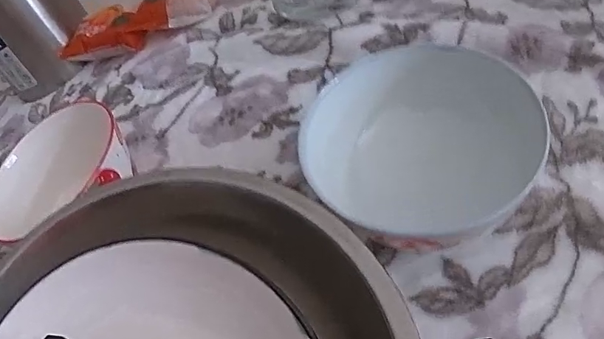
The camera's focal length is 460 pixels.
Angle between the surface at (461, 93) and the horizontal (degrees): 43
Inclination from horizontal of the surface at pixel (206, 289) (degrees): 29
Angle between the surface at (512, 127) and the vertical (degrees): 42
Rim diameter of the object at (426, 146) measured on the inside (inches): 4.2
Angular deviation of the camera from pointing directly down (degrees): 42
